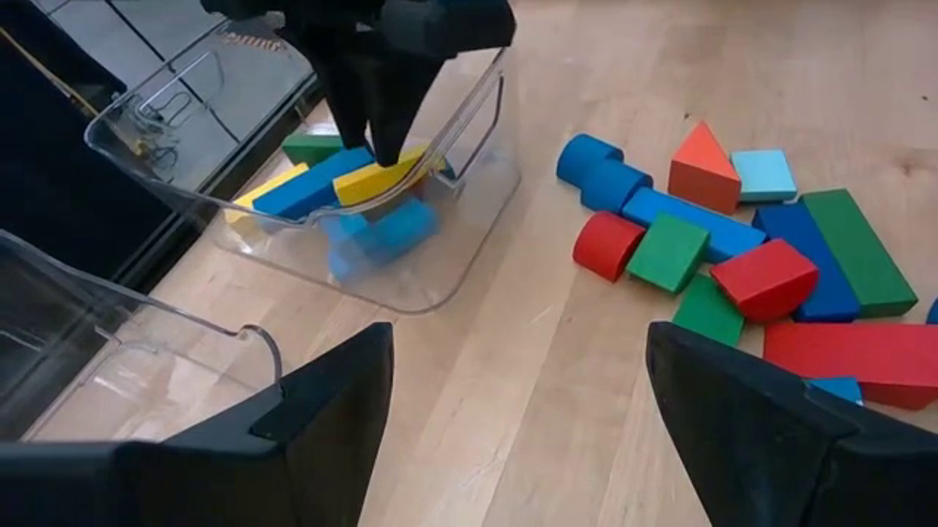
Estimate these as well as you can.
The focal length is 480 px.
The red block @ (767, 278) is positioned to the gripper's right.
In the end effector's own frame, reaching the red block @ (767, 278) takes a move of 13.1 cm to the right, 2.6 cm down and 11.5 cm forward.
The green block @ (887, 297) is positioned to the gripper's right.
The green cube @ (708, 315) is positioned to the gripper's right.
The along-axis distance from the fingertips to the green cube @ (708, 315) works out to 11.6 cm.
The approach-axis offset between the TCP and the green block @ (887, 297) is 10.6 cm.
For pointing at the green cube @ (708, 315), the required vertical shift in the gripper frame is down.
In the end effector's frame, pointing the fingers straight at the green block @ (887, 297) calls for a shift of 18.4 cm to the right and 3.3 cm down.
